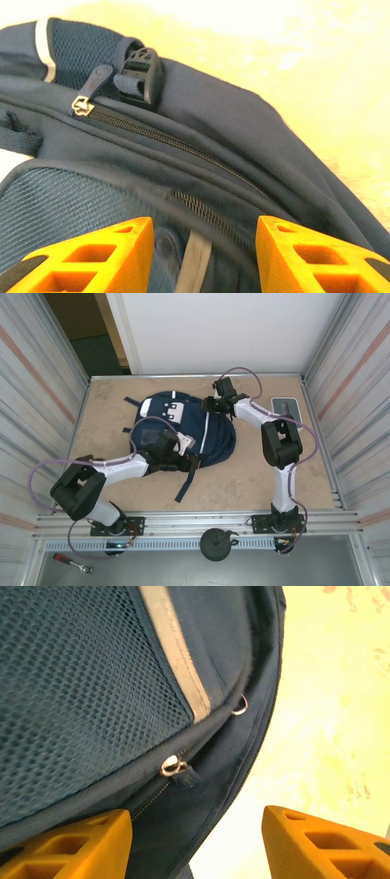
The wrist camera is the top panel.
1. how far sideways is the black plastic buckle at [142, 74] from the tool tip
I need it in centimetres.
4.0 cm left or so.
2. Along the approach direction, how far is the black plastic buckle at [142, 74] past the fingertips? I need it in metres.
0.086 m from the fingertips.
